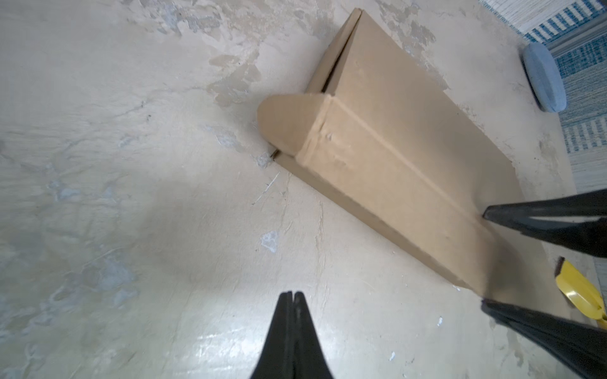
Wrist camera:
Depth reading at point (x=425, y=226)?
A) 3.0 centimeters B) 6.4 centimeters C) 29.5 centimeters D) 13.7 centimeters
D
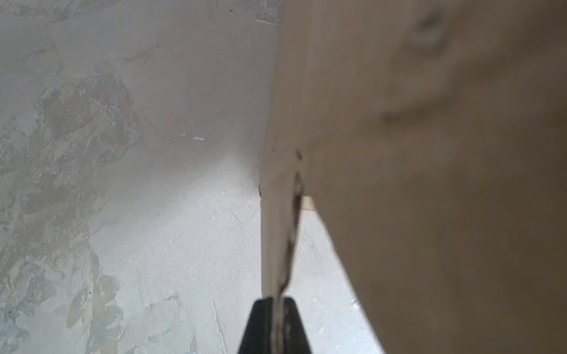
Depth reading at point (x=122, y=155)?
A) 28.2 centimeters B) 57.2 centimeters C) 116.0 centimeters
A
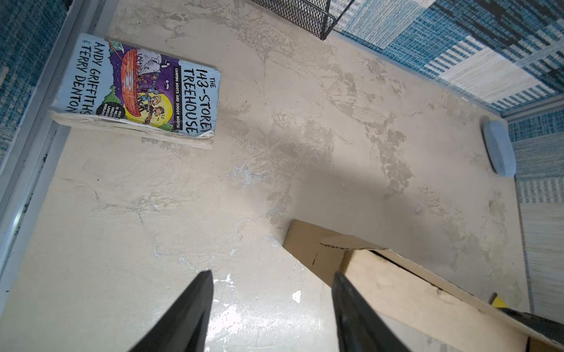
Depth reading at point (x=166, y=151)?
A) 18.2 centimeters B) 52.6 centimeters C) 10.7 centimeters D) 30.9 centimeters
D
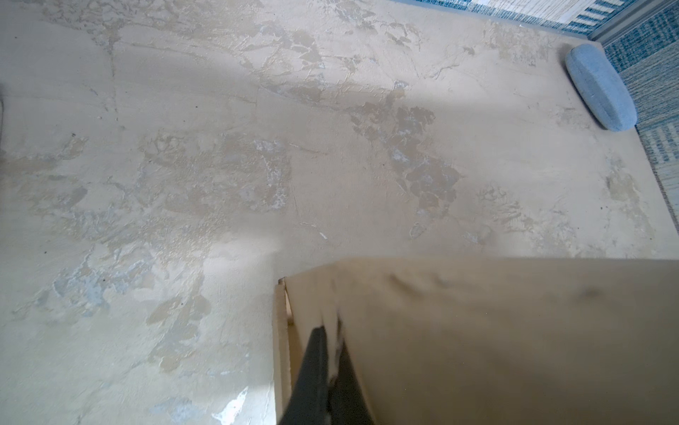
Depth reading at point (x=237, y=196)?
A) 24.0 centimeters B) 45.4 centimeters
A
